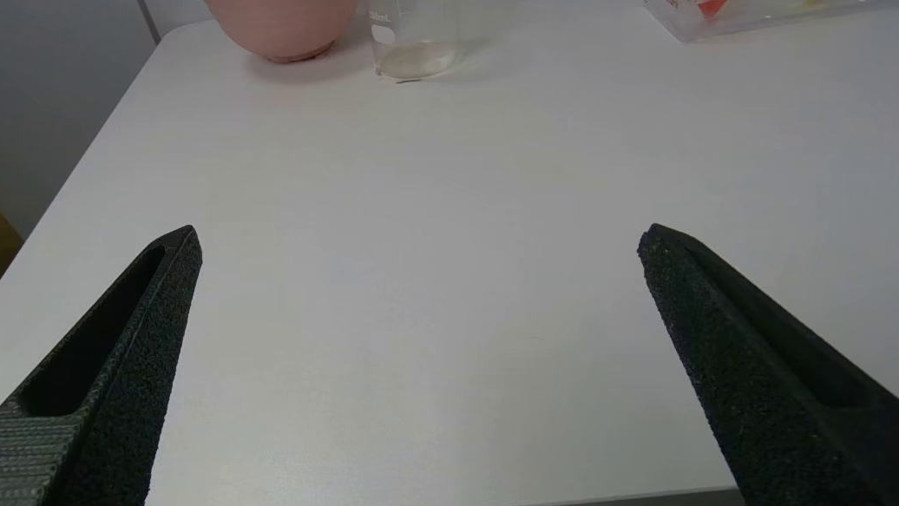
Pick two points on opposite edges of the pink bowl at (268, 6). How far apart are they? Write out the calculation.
Physical size ≈ 12.5 cm
Edge pixels: (209, 6), (356, 6)
Apparent size = 356 − 209 = 147 px
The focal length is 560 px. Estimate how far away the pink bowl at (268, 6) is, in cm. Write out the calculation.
Depth = focal length × physical size ÷ apparent size = 560 × 12.5 ÷ 147 = 47.6 cm
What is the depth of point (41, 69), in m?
0.730
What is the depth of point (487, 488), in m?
0.215
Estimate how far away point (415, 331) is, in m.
0.274
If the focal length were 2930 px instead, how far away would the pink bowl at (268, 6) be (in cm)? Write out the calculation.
Depth = focal length × physical size ÷ apparent size = 2930 × 12.5 ÷ 147 = 249.1 cm
